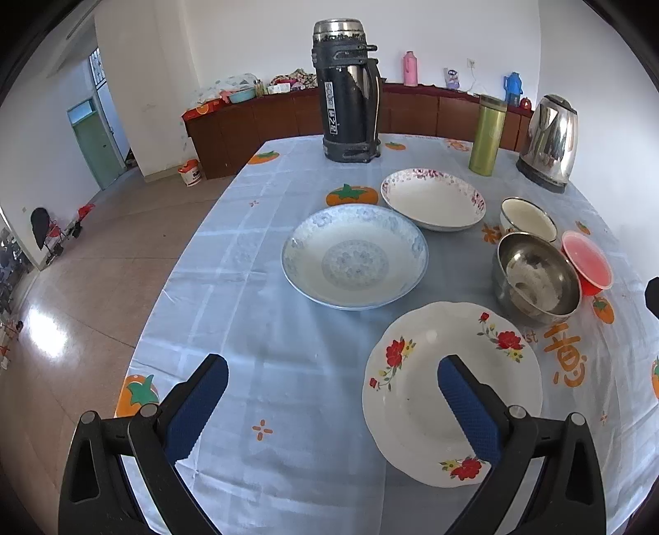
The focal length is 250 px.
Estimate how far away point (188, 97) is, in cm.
196.2
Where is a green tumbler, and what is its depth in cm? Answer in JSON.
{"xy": [493, 108], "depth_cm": 34.0}
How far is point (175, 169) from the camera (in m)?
2.767
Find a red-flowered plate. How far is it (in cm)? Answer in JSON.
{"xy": [415, 429], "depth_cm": 19.1}
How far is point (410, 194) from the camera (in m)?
0.413
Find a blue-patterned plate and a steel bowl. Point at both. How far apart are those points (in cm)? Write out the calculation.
Blue-patterned plate: pixel (353, 257), depth ≈ 32.5 cm
Steel bowl: pixel (536, 283), depth ≈ 23.9 cm
Difference across the image ≈ 22.8 cm
Depth difference = 32.5 - 23.9 = 8.6 cm
Total distance = √(difference across the image² + depth difference²) = √(22.8² + 8.6²) = 24.4 cm
